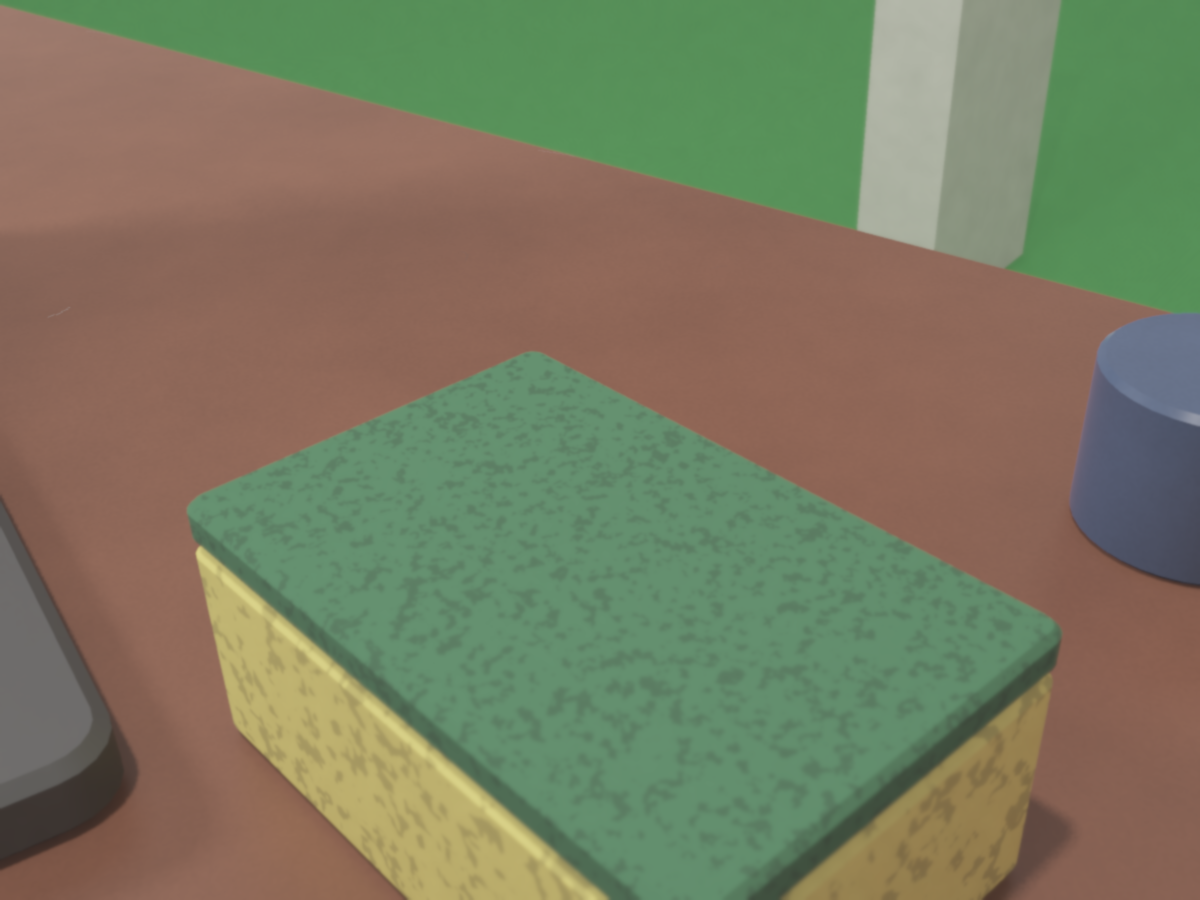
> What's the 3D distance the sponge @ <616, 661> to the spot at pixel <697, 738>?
roughly 1.4 cm
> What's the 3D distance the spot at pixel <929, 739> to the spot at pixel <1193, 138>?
roughly 310.5 cm
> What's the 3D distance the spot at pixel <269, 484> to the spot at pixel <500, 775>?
roughly 6.1 cm
